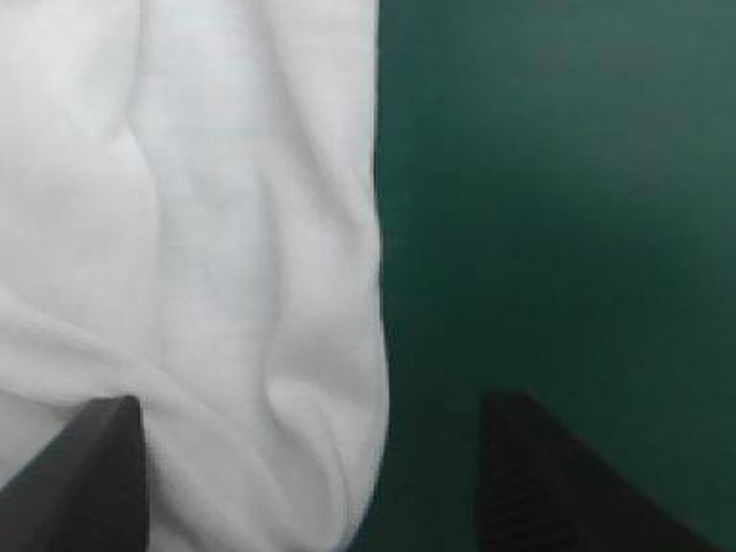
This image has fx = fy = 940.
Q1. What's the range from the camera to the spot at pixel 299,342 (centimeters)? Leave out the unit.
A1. 13.4

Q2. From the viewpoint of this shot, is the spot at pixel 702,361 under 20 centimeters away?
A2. yes

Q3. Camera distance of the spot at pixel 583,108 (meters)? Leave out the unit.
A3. 0.133

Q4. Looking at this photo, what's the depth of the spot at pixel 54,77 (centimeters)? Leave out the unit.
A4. 12.1

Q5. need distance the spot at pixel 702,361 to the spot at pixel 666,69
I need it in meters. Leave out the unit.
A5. 0.043

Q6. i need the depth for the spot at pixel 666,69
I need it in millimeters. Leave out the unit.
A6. 132

